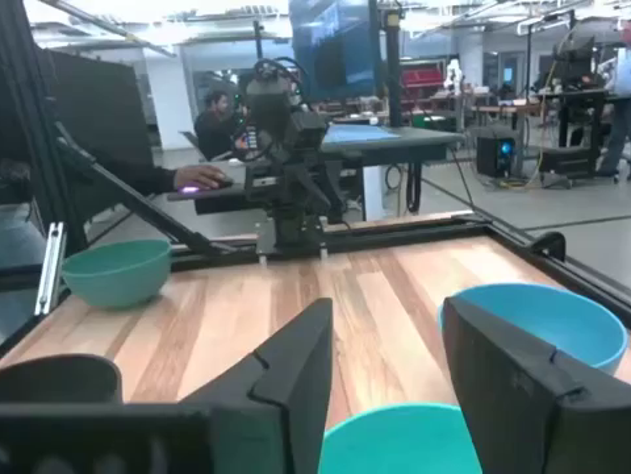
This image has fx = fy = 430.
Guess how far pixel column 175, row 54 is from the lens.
Around 4.65 meters
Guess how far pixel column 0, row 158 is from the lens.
Around 0.87 meters
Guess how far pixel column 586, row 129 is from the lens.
Around 4.13 meters
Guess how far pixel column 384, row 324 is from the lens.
Around 0.52 meters
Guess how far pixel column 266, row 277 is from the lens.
Around 0.69 meters
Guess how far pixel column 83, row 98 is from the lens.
Around 3.79 meters
